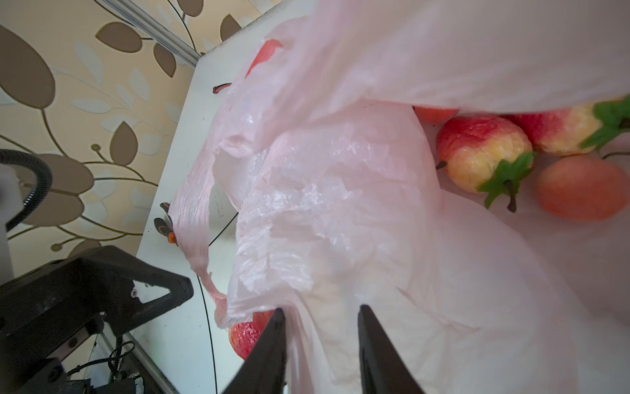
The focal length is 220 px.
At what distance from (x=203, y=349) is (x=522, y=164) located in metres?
0.439

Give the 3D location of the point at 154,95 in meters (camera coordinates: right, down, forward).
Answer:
(-0.504, -0.269, 0.661)

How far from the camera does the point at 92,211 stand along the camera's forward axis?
0.555 m

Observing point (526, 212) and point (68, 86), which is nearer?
point (526, 212)

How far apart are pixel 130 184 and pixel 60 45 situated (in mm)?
325

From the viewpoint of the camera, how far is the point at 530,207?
0.168 metres

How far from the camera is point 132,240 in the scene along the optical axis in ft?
2.031

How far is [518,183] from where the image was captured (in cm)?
16.8

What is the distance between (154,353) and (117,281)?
35.0 centimetres

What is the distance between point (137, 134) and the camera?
63.0 centimetres

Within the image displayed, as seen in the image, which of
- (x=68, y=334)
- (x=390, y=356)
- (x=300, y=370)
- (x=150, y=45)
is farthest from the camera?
(x=150, y=45)

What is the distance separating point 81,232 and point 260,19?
65.2 centimetres

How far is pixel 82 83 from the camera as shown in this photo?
21.29 inches

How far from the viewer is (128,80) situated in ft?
2.004

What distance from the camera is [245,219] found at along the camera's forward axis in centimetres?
14.8

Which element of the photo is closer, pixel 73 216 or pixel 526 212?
pixel 526 212

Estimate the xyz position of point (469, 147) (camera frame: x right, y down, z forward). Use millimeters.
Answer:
(113, -31, 170)

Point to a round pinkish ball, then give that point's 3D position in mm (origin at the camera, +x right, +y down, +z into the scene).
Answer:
(579, 190), at (167, 0, 142)
